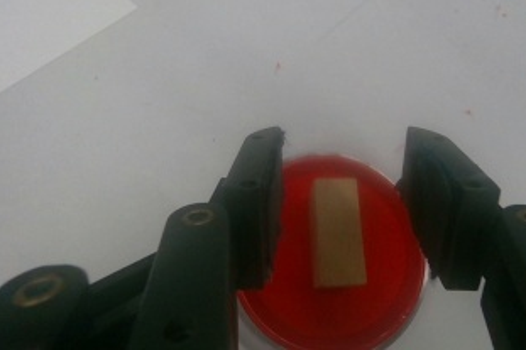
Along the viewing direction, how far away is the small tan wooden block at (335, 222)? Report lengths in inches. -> Roughly 4.8 in from the viewpoint.
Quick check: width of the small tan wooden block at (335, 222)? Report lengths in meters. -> I'd estimate 0.017 m.
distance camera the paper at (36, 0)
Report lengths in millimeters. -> Around 184 mm.
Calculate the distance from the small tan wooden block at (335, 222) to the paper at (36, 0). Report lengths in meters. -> The distance is about 0.188 m.
